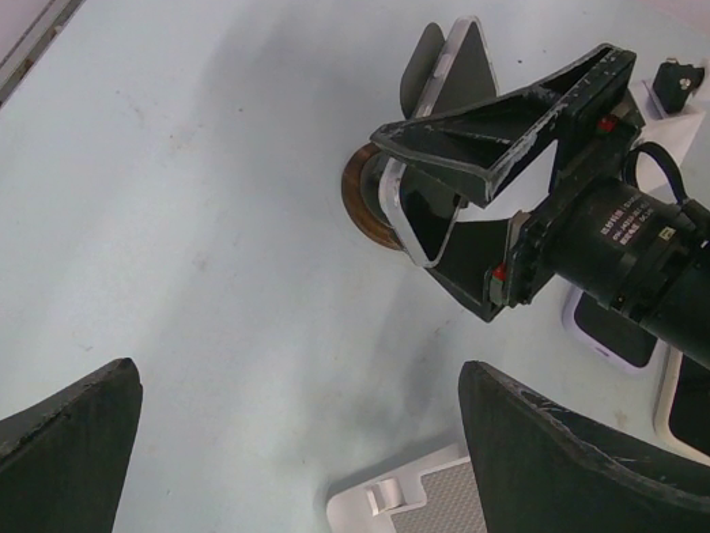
The off-center distance of the phone near [597, 325] from the gripper centerline is 22.7 cm right.
The phone near [597, 325] lies ahead of the gripper tips, along the gripper axis, by 18.8 cm.
